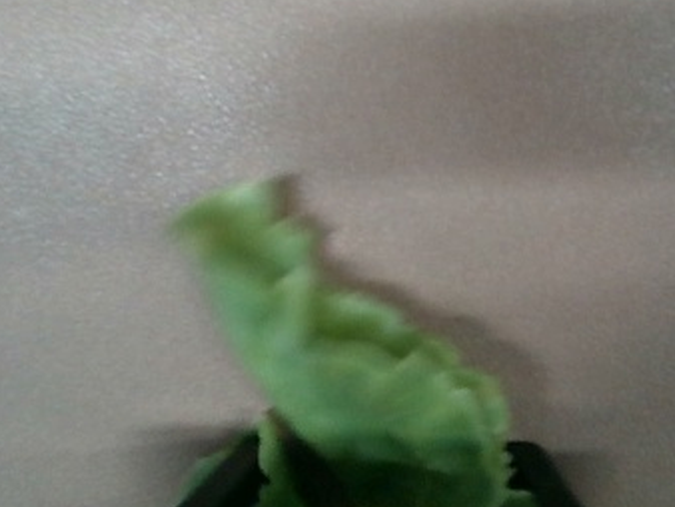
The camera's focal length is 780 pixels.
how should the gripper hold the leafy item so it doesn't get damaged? gently, with light pressure
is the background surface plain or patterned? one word Plain
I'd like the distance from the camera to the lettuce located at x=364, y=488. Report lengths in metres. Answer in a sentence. The z-distance from the camera to the lettuce located at x=364, y=488 is 0.144 meters.
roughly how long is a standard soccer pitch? A standard soccer pitch is about 105 meters long.
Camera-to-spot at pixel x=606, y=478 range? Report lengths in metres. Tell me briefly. The depth of the spot at pixel x=606, y=478 is 0.147 meters.
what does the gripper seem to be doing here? It seems to be holding or picking up a piece of leafy greens.
